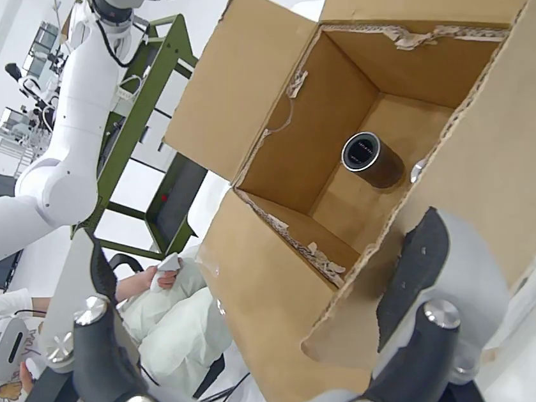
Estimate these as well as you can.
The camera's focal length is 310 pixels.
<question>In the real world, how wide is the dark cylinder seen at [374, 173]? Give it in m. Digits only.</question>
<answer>0.047</answer>
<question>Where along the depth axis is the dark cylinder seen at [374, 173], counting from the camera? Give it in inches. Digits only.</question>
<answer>14.7</answer>
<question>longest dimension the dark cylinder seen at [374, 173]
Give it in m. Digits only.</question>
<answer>0.087</answer>
